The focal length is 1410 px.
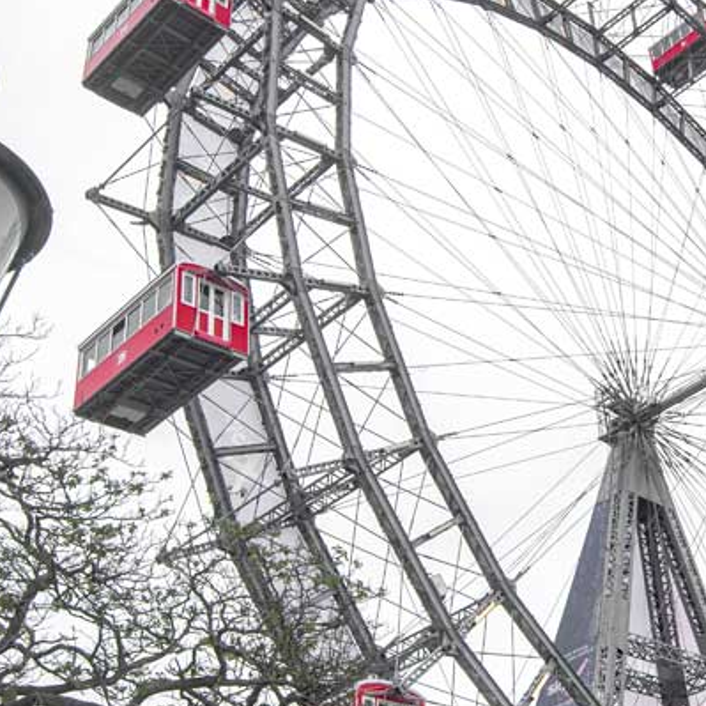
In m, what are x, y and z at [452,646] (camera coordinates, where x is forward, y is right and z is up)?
(21.99, 1.52, -4.52)

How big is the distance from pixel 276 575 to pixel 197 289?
8.81 meters

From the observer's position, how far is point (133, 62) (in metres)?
24.4

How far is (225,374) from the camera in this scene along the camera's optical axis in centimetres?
2111

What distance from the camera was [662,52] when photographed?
33.6 meters

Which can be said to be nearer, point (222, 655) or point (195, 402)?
point (222, 655)

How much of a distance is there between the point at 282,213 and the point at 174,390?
11.4 feet

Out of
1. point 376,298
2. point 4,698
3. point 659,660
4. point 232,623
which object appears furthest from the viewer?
point 659,660

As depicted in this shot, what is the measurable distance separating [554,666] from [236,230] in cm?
917

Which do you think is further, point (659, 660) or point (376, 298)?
point (659, 660)

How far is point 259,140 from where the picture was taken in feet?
79.9

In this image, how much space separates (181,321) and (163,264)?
185 inches

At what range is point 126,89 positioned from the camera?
2492 centimetres

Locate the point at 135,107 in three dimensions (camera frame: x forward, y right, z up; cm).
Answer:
(2512, -391, 442)

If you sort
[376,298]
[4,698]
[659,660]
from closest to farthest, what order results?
[4,698] → [376,298] → [659,660]

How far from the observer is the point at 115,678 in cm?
950

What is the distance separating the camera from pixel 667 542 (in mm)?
28808

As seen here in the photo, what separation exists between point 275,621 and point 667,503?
60.9 ft

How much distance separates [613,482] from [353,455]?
735 centimetres

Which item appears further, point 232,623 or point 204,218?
point 204,218

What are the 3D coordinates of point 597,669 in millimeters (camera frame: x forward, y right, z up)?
(26344, 4491, -5824)

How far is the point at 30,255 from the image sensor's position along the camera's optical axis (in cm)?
421

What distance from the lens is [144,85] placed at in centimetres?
2480
